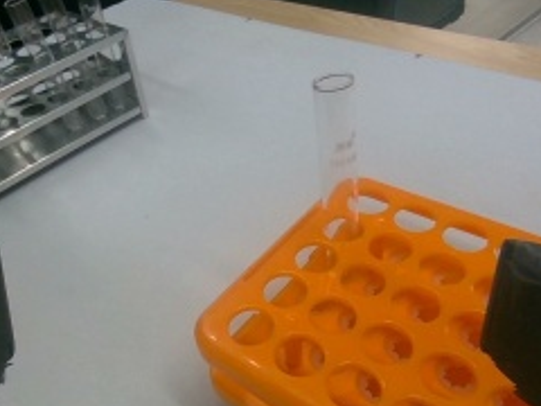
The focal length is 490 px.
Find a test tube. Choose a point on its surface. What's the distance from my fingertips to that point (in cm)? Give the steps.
Where the fingertips would meet: pixel (249, 301), depth ≈ 11.2 cm
Test tube: pixel (332, 89), depth ≈ 17.7 cm
Ahead = object depth - fingertip depth = 17.7 - 11.2 = 6.5 cm
Right of the fingertips ≈ 3.5 cm
Down from the fingertips ≈ -7.2 cm
Straight-line distance = √(ahead² + right² + down²) = √(6.5² + 3.5² + (-7.2)²) = 10.3 cm
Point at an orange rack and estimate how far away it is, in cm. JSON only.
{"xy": [339, 332], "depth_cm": 18.6}
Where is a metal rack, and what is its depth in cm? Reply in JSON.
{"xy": [7, 122], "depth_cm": 34.7}
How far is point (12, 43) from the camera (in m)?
0.378
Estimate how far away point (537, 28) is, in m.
1.907
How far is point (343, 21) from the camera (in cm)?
54.1
